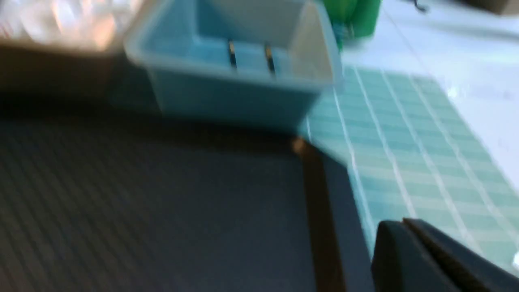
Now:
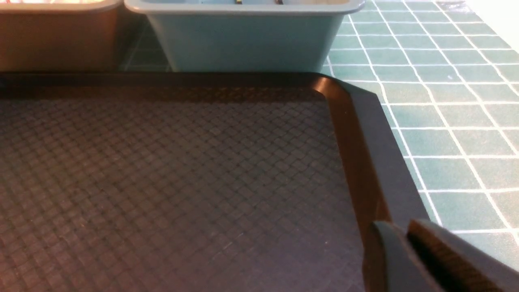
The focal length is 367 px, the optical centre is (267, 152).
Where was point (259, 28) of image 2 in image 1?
[247, 89]
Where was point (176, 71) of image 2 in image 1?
[164, 113]
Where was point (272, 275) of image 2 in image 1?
out of view
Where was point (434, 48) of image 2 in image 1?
[404, 123]
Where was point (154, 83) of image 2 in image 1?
[141, 122]
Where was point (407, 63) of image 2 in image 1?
[378, 134]
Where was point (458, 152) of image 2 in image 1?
hidden
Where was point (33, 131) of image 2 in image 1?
[15, 155]
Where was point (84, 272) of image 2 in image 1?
out of view
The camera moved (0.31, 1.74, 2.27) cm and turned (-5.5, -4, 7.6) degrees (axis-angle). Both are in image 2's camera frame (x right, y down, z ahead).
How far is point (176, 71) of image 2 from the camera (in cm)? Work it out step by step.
Match in image 1: (164, 113)
Lens distortion: small
Without the rotation = (164, 113) rotated by (5.5, 4, -7.6) degrees = (183, 90)
Parallax in y = 90 - 71 = 19 px
Pixels from centre = 90 - 152 = -62 px
Depth = (focal length * move down - pixels from centre * move ahead) / parallax = (367 * 1.74 - (-62) * 2.27) / 19 = (638.58 - (-140.74)) / 19 = 779.32 / 19 = 41.0 cm
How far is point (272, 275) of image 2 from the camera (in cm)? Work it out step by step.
Match in image 1: out of view, so can't triangulate
Depth by eye: about 23.6 cm
